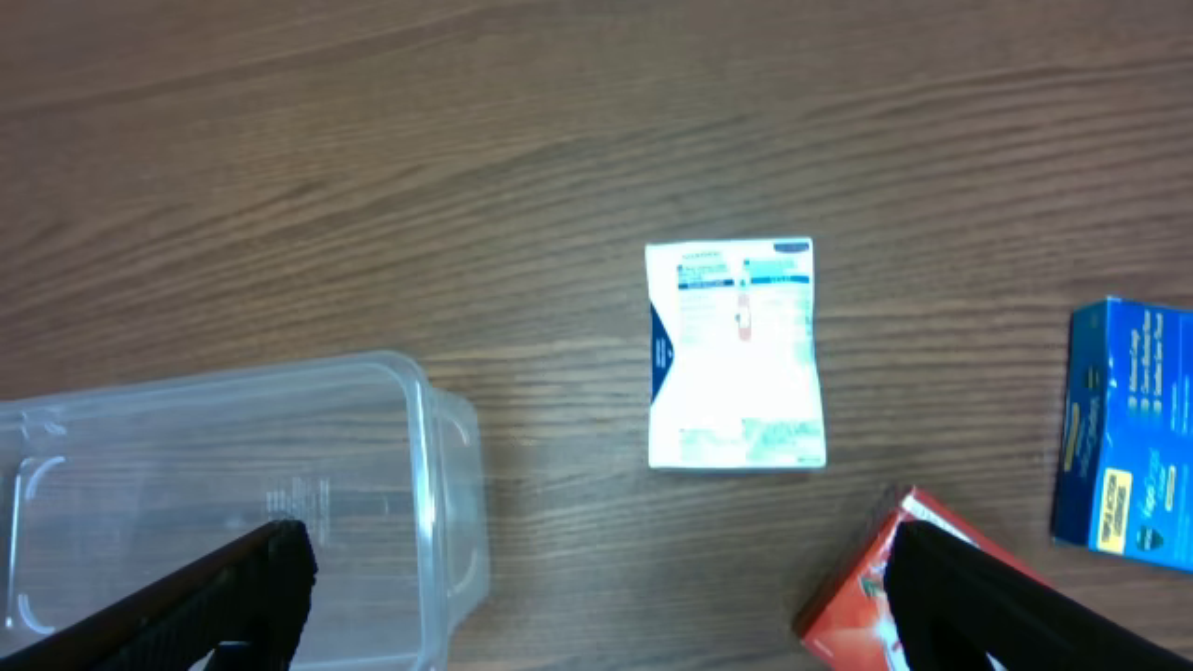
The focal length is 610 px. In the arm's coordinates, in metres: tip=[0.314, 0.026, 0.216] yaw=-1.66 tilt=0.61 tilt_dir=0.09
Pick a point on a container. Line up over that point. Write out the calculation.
Container: at (155, 466)
Spot straight below the gripper: (647, 473)
Gap right in the picture ≈ -0.294 m
Gap up in the picture ≈ -0.001 m
Picture right, in the arm's axes = (cos(yaw), sin(yaw)) = (cos(-1.66), sin(-1.66)) = (-0.089, -0.996)
Picture up, in the arm's axes = (-sin(yaw), cos(yaw)) = (0.996, -0.089)
Move = gap right * picture right + gap up * picture up = -0.294 * (-0.089, -0.996) + (-0.001) * (0.996, -0.089) = (0.025, 0.293) m
Target = tip + move = (0.314, 0.026) + (0.025, 0.293) = (0.339, 0.319) m
Length of the move = sqrt(0.025^2 + 0.293^2) = 0.294 m
Lined up to begin with (within 0.02 m)? 0.294 >= 0.02, so no
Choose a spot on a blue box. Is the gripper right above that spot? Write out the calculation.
Blue box: at (1124, 509)
Spot straight below the gripper: (647, 473)
Gap right in the picture ≈ 0.206 m
Gap up in the picture ≈ -0.011 m
Picture right, in the arm's axes = (cos(yaw), sin(yaw)) = (cos(-1.66), sin(-1.66)) = (-0.089, -0.996)
Picture up, in the arm's axes = (-sin(yaw), cos(yaw)) = (0.996, -0.089)
Move = gap right * picture right + gap up * picture up = 0.206 * (-0.089, -0.996) + (-0.011) * (0.996, -0.089) = (-0.029, -0.204) m
Target = tip + move = (0.314, 0.026) + (-0.029, -0.204) = (0.285, -0.178) m
Length of the move = sqrt((-0.029)^2 + (-0.204)^2) = 0.206 m
Lined up (within 0.02 m)? 0.206 >= 0.02, so no
